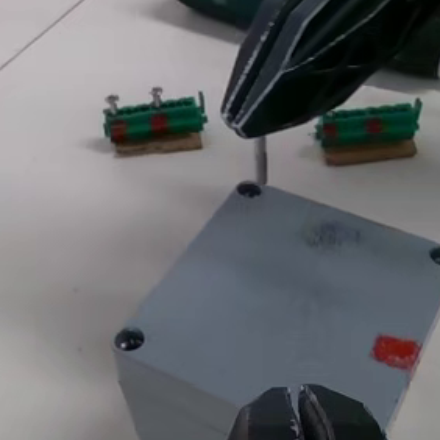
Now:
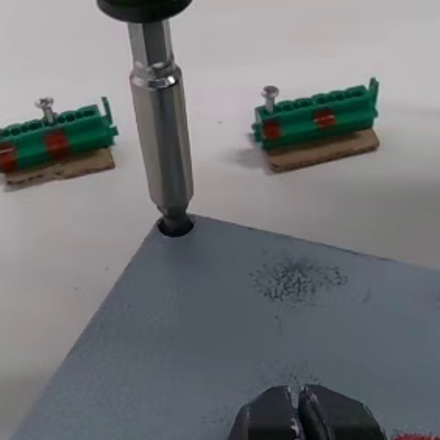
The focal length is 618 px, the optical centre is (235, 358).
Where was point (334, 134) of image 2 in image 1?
[381, 141]
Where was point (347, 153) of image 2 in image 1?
[389, 157]
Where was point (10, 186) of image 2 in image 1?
[118, 154]
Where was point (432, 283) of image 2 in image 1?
[422, 247]
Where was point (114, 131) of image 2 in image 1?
[205, 119]
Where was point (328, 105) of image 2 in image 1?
[378, 116]
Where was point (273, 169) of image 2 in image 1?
[328, 163]
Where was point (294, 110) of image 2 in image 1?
[349, 117]
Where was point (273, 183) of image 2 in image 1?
[327, 173]
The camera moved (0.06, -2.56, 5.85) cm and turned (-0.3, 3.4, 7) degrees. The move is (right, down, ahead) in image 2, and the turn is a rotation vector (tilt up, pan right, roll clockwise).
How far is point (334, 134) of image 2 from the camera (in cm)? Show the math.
Match in image 1: (381, 141)
Lens distortion: small
Without the rotation = (381, 141) rotated by (0.3, -3.4, -7) degrees = (316, 126)
Shift in x = 316 - 334 = -18 px
Pixels from centre = 316 - 235 = 81 px
Depth = (focal length × move right - pixels from centre × move ahead) / shift = (618 × 0.06 - 81 × 5.85) / (-18) = (37.08 - 473.85) / (-18) = -436.77 / (-18) = 24.3 cm
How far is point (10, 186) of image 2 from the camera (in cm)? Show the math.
Match in image 1: (118, 154)
Lens distortion: small
Without the rotation = (118, 154) rotated by (0.3, -3.4, -7) degrees = (55, 166)
Shift in x = 55 - 10 = 45 px
Pixels from centre = 55 - 235 = -180 px
Depth = (focal length × move right - pixels from centre × move ahead) / shift = (618 × 0.06 - (-180) × 5.85) / 45 = (37.08 - (-1053)) / 45 = 1090.08 / 45 = 24.2 cm
